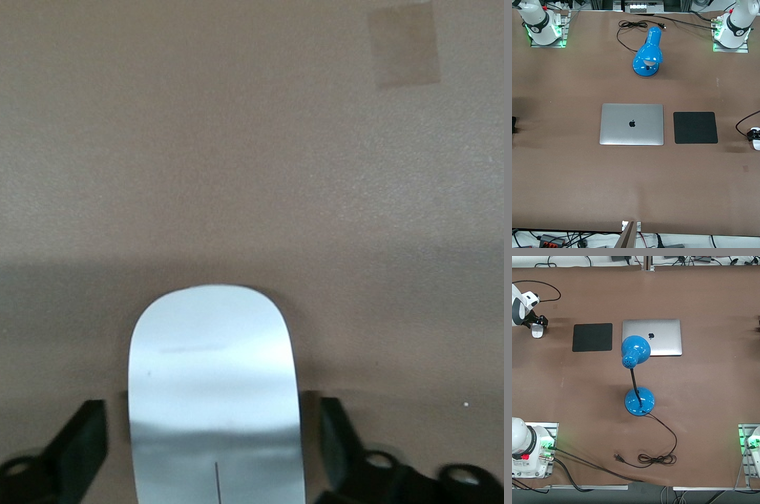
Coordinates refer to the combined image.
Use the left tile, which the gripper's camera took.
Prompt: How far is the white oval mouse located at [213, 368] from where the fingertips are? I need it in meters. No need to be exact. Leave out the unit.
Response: 0.03

